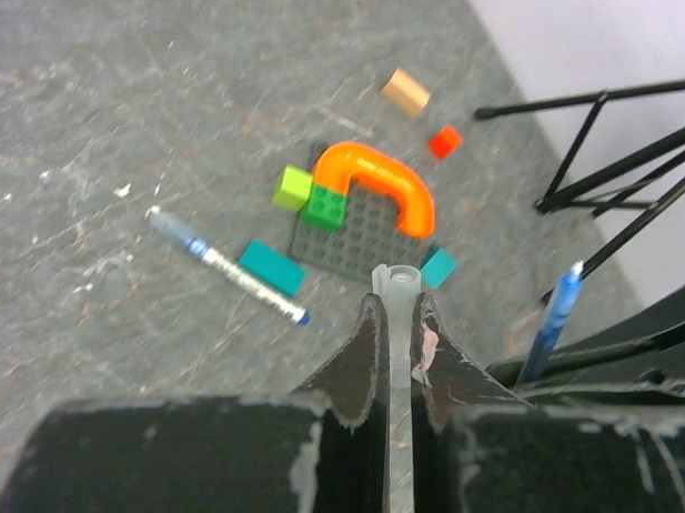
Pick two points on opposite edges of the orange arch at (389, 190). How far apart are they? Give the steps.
Actual size ≈ 12.4 cm
Edges: (323, 153), (434, 216)
Size in pixels = √((434 − 323)² + (216 − 153)²) = 128 px
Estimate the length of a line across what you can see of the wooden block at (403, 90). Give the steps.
Actual size ≈ 4.8 cm
Edges: (389, 79), (423, 107)
Size in pixels = √((423 − 389)² + (107 − 79)²) = 44 px
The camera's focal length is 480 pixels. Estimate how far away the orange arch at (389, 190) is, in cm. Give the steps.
Distance = focal length × actual size ÷ size in pixels = 480 × 12.4 ÷ 128 = 46.5 cm
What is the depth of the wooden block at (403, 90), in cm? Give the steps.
Distance = focal length × actual size ÷ size in pixels = 480 × 4.8 ÷ 44 = 52.4 cm
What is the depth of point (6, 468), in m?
0.252
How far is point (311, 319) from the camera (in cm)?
38.9
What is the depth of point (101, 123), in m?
0.353
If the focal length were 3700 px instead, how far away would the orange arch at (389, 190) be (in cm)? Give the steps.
Distance = focal length × actual size ÷ size in pixels = 3700 × 12.4 ÷ 128 = 358.4 cm
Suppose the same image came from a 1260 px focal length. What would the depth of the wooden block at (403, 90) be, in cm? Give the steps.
Distance = focal length × actual size ÷ size in pixels = 1260 × 4.8 ÷ 44 = 137.5 cm
